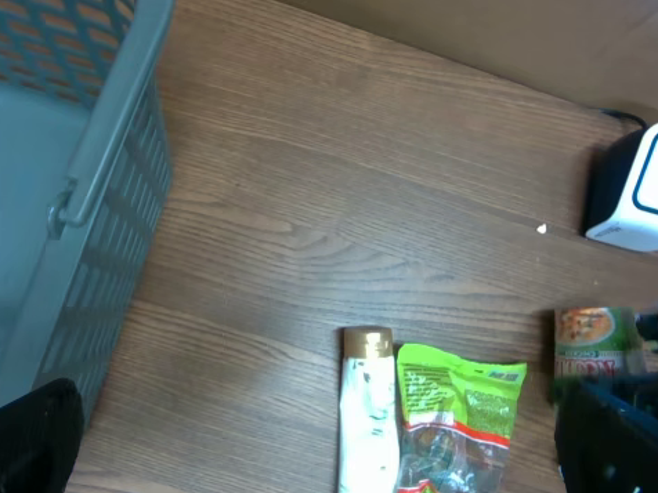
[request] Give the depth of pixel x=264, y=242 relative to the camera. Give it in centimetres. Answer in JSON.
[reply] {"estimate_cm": 48}
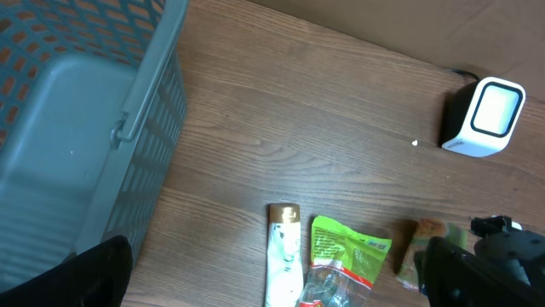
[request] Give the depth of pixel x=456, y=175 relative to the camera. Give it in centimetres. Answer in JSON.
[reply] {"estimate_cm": 52}
